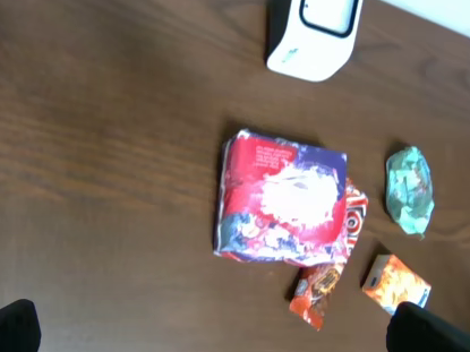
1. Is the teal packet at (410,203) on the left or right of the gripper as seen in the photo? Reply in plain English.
The teal packet at (410,203) lies to the gripper's right.
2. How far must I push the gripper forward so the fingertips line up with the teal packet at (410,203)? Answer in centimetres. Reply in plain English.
The axial distance from the jaws to the teal packet at (410,203) is 32.2 cm.
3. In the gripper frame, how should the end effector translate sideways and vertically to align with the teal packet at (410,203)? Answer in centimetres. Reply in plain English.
The in-plane displacement from the gripper axis to the teal packet at (410,203) amounts to 24.0 cm right and 13.5 cm down.
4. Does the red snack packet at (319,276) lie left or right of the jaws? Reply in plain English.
Relative to the end effector, the red snack packet at (319,276) falls on the right.
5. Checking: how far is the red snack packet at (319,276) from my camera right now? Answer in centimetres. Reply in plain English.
The distance between the lens and the red snack packet at (319,276) is 39.0 cm.
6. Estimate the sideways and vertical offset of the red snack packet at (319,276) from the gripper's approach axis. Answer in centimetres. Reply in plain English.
The in-plane displacement from the gripper axis to the red snack packet at (319,276) amounts to 11.5 cm right and 18.0 cm down.
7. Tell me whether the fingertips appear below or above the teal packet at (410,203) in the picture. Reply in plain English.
The fingertips appear below the teal packet at (410,203) in the picture.
